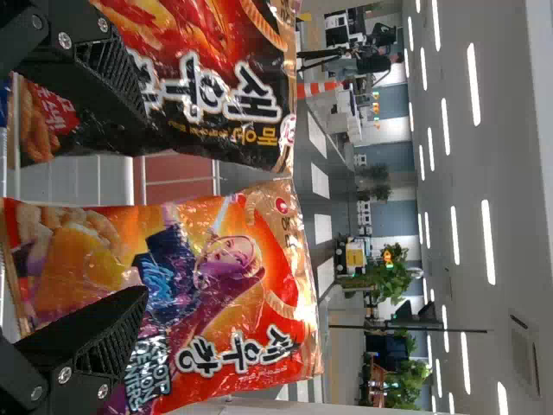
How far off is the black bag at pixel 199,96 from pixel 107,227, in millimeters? I'd say 110 millimetres.
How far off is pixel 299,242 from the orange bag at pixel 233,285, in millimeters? I'd say 62 millimetres.
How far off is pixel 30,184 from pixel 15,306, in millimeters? I'd say 91 millimetres.
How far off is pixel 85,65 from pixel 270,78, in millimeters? I'd say 167 millimetres.
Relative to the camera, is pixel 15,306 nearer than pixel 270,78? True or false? true
